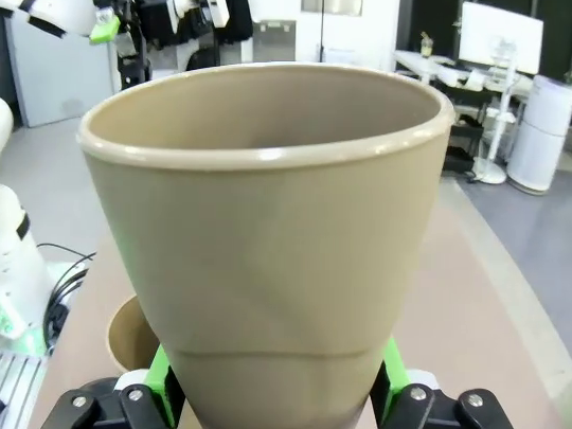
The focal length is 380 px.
The camera sees the held cup seen at (267, 242) at a depth of 0.2ft.
Between the surface at (246, 130) and the surface at (222, 58), the more distant from the lens is the surface at (222, 58).
The straight-line distance between the surface at (506, 227) and the held cup seen at (267, 242) is 8.2ft.
The vector from the surface at (94, 64) to the surface at (449, 166) has a length of 11.2ft.
Measured in 3D, the distance from the surface at (396, 174) to the surface at (246, 130) is 0.2ft.
The surface at (396, 174) is at a depth of 0.2ft.
Comparing the surface at (319, 28) with the surface at (506, 227), the nearer to the camera is the surface at (506, 227).
From the camera's viewpoint, the farther of the surface at (449, 166) and the surface at (94, 64) is the surface at (94, 64).
